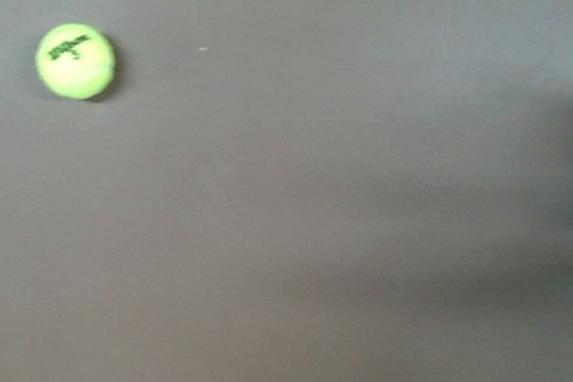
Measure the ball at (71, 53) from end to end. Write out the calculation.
Real size ≈ 6.9 cm
Edges: (58, 26), (93, 96)
Size in pixels = √((93 - 58)² + (96 - 26)²) = 78 px
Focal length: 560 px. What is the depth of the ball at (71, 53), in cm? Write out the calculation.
Distance from the camera = focal length · real size / size in pixels = 560 · 6.9 / 78 = 49.5 cm
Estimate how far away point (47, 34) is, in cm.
55.9
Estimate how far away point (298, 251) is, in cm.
61.5
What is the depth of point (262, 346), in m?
0.642
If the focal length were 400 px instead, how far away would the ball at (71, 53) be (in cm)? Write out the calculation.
Distance from the camera = focal length · real size / size in pixels = 400 · 6.9 / 78 = 35.4 cm
